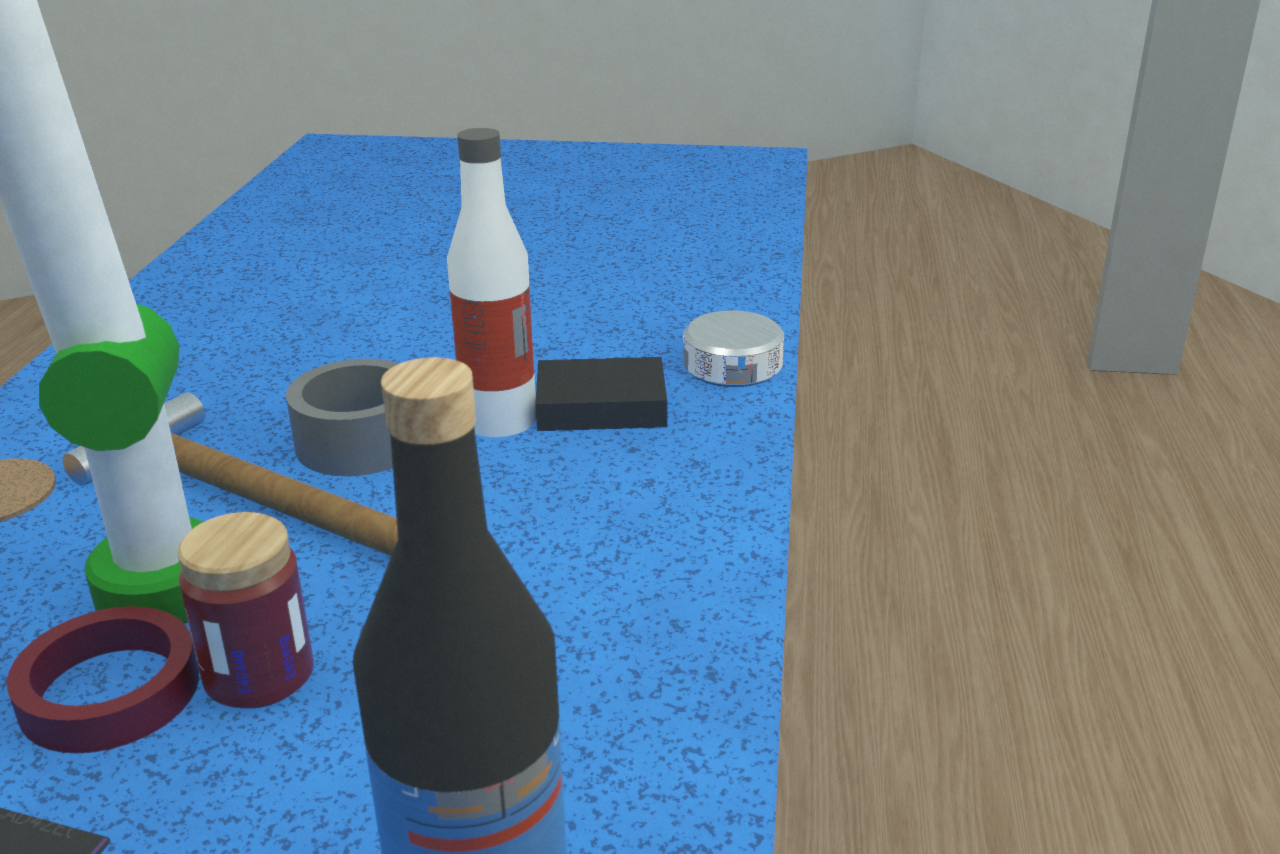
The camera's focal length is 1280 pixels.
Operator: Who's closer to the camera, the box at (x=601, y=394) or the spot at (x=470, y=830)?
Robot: In the depth comparison of the box at (x=601, y=394) and the spot at (x=470, y=830), the closer one is the spot at (x=470, y=830).
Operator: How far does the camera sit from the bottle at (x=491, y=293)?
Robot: From where the picture was taken, the bottle at (x=491, y=293) is about 93.8 cm away.
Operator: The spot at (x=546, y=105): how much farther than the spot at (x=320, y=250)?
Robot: The offset in depth of the spot at (x=546, y=105) relative to the spot at (x=320, y=250) is 213.0 cm.
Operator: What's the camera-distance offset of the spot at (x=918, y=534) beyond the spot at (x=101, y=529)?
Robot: Relative to the spot at (x=101, y=529), the spot at (x=918, y=534) is further back by 128.2 cm.
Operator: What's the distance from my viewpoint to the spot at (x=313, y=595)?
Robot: Along the camera's viewing axis, the spot at (x=313, y=595) is 82.1 cm out.
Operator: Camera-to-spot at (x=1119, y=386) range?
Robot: The camera sees the spot at (x=1119, y=386) at a depth of 263.2 cm.
